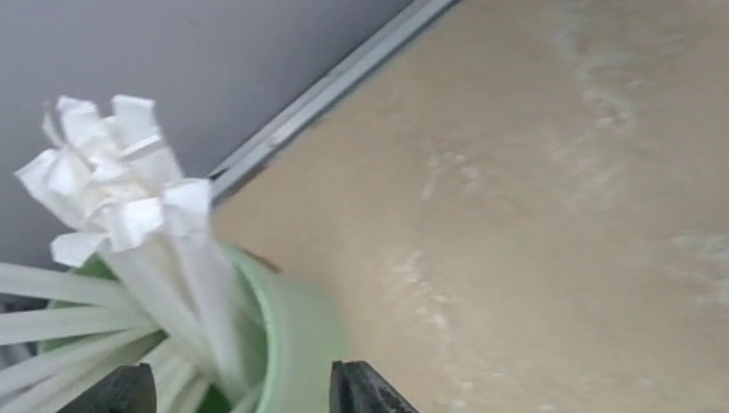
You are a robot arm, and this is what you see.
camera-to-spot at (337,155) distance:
43.0 centimetres
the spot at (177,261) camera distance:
22.6 centimetres
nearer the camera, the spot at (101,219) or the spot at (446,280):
The spot at (101,219)
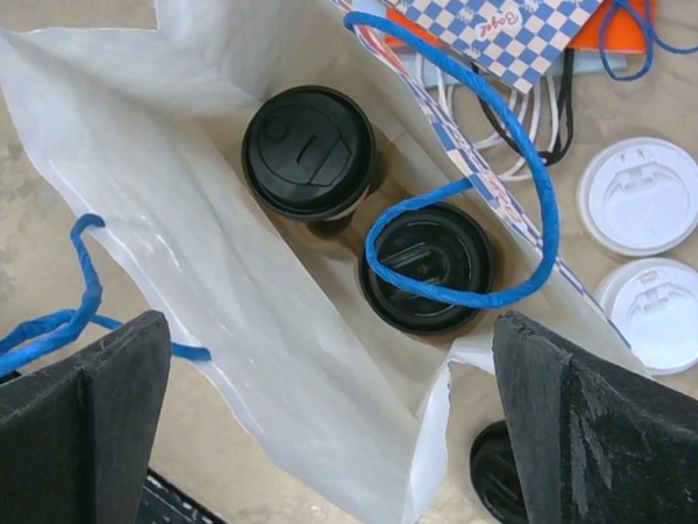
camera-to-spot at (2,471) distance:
7.4 centimetres
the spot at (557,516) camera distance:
10.7 centimetres
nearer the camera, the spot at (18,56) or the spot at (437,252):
The spot at (18,56)
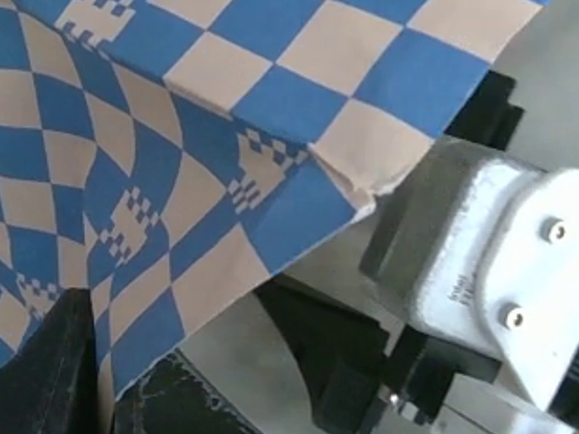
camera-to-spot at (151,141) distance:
11.7 centimetres
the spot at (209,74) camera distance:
10.5 centimetres
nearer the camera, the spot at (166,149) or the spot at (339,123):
The spot at (339,123)
